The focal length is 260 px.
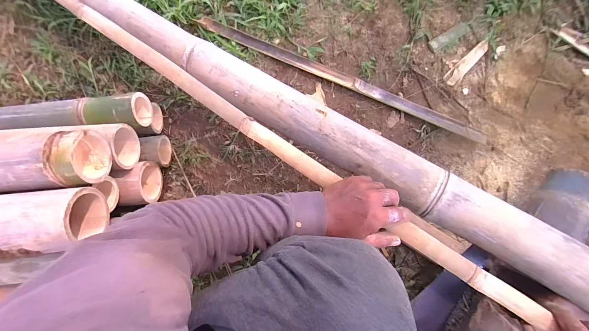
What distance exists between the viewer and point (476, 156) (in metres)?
0.689

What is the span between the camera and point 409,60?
2.400ft

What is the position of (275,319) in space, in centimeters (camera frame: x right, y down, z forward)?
(-1.6, 12.9, 21.7)

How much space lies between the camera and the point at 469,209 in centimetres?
42.3

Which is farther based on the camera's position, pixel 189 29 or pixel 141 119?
pixel 189 29

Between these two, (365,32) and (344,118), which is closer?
(344,118)

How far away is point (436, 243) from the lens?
37.1 cm

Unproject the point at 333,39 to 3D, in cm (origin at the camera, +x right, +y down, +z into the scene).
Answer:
(11.3, -36.4, 74.8)

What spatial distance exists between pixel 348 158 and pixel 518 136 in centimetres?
56.7

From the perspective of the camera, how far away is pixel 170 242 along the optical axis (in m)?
0.232

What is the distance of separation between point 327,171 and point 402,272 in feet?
1.222

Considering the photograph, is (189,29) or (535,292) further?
(189,29)

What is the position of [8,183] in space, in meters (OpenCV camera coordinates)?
(-0.415, 0.026, 0.376)

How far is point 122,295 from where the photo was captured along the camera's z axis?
0.161 meters

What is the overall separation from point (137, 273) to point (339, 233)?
23.2 centimetres

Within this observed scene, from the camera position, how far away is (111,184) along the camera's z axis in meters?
0.490

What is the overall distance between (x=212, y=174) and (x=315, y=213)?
387 mm

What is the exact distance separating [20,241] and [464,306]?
0.808m

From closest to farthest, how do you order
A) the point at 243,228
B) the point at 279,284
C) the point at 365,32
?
the point at 279,284
the point at 243,228
the point at 365,32

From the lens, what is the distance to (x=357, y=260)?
0.233 metres

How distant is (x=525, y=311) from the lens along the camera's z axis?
0.355m

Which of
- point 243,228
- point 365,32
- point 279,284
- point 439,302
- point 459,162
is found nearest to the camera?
point 279,284

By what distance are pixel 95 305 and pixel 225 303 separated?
0.465 ft
